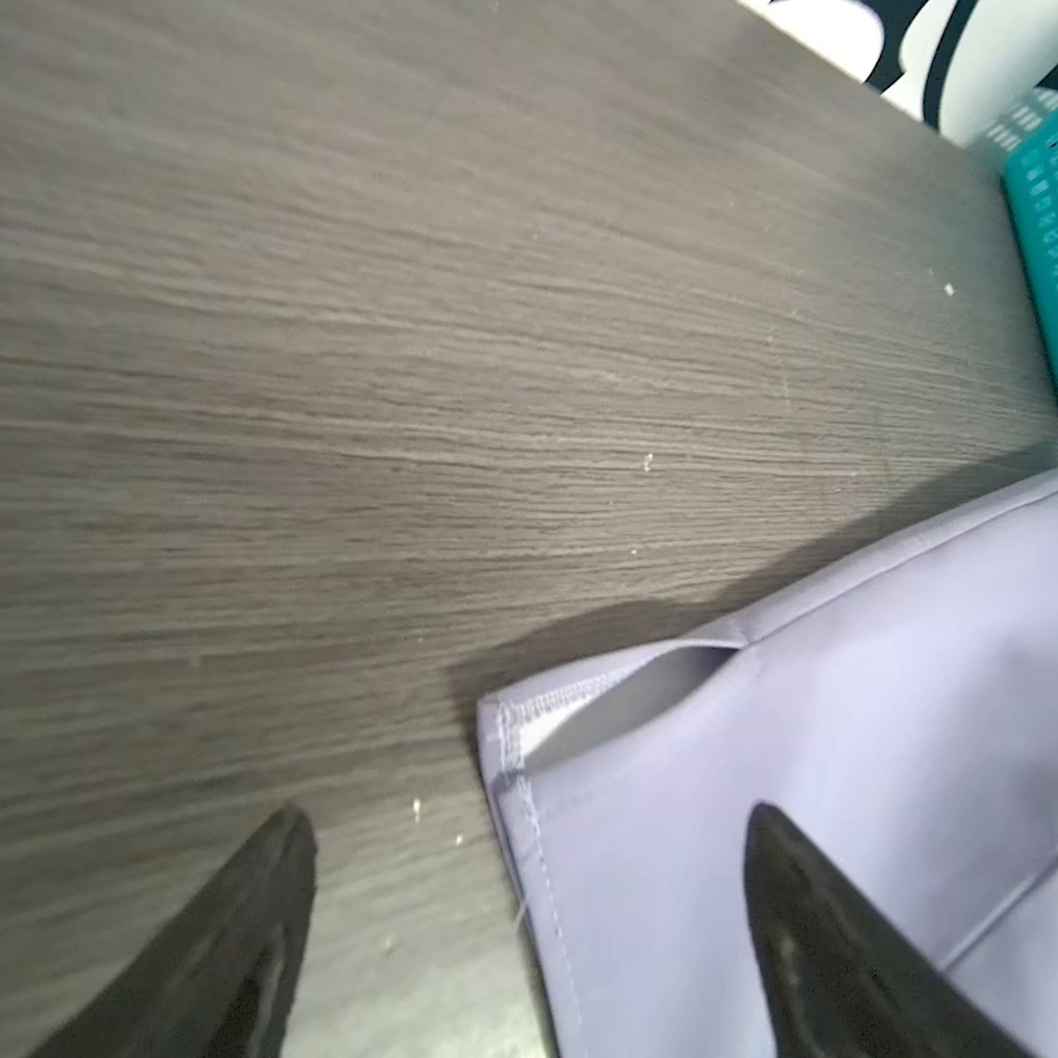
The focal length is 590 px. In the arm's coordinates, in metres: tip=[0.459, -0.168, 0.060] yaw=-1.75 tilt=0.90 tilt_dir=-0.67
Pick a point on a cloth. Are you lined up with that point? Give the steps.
Cloth: pixel (890, 779)
Going straight down, the gripper lands at: (423, 810)
Gap right in the image ≈ 0.152 m
Gap up in the image ≈ -0.002 m
Image right, in the arm's axes = (cos(yaw), sin(yaw)) = (cos(-1.75), sin(-1.75)) = (-0.178, -0.984)
Image up, in the arm's axes = (-sin(yaw), cos(yaw)) = (0.984, -0.178)
Move = gap right × image right + gap up × image up = 0.152 × (-0.178, -0.984) + (-0.002) × (0.984, -0.178) = (-0.029, -0.149) m
Goal = tip + move = (0.459, -0.168) + (-0.029, -0.149) = (0.430, -0.317) m
Distance to move = √((-0.029)² + (-0.149)²) = 0.152 m
Lined up (within 0.02 m)? 0.152 ≥ 0.02, so no
